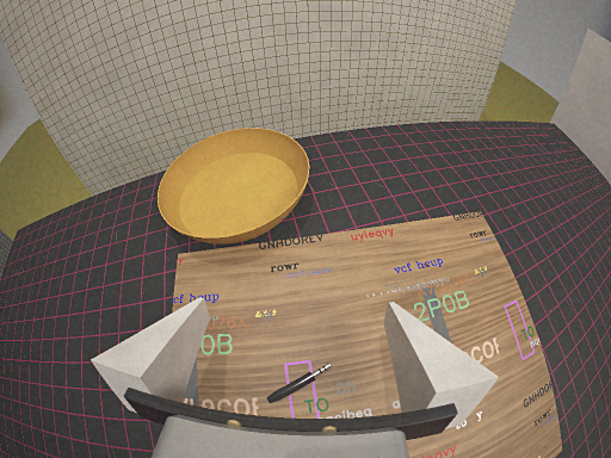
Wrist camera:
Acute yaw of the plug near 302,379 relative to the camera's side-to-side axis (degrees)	32
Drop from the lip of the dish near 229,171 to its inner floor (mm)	26
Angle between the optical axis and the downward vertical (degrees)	36
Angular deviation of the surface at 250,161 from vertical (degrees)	90
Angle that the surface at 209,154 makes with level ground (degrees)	61
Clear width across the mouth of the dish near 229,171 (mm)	147
